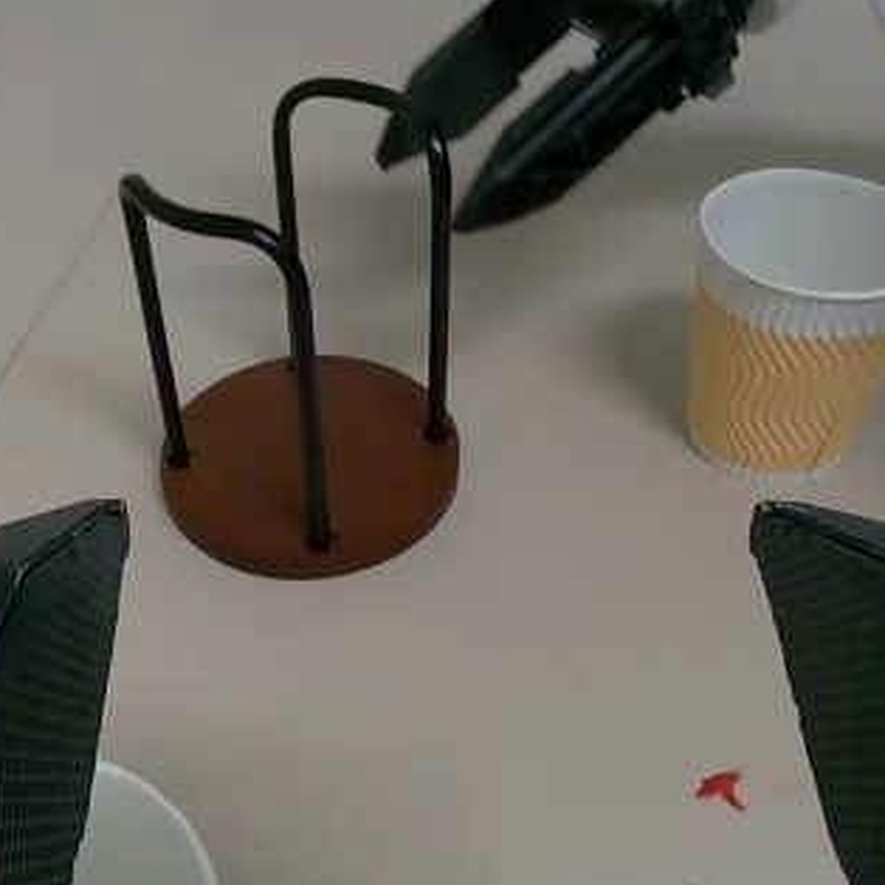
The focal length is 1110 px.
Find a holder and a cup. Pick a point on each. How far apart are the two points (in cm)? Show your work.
Holder: pixel (255, 494), depth ≈ 37.1 cm
Cup: pixel (818, 263), depth ≈ 36.2 cm
Offset across the image ≈ 20.0 cm
Depth offset = 37.1 - 36.2 = 0.9 cm
Straight-line distance = √(offset across the image² + depth offset²) = √(20.0² + 0.9²) = 20.0 cm
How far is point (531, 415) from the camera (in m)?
0.397
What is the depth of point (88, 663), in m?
0.092
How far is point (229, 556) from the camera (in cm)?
35.4
